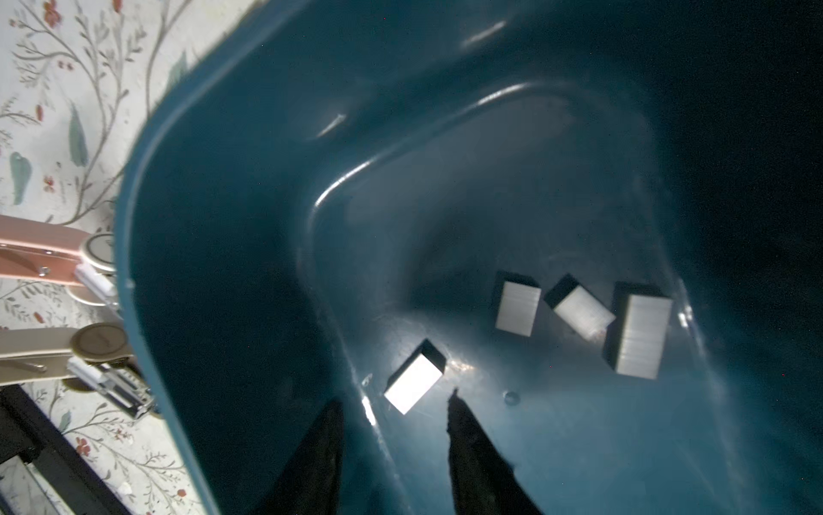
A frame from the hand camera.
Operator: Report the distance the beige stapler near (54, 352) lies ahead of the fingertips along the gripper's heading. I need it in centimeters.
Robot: approx. 5.7 cm
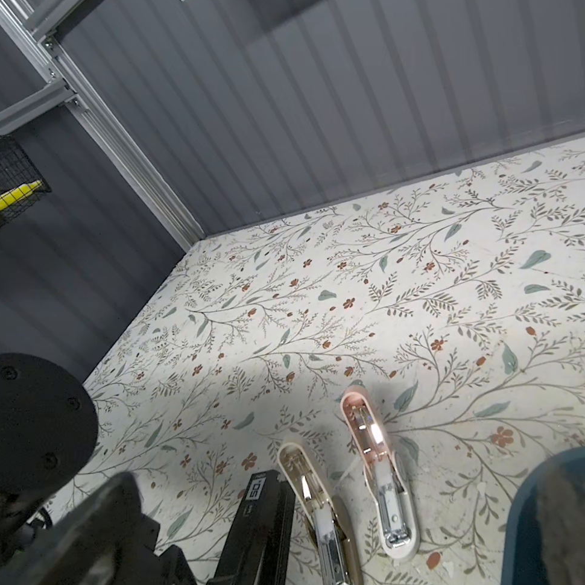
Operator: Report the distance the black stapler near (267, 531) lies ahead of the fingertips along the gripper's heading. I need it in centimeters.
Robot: approx. 13.5 cm
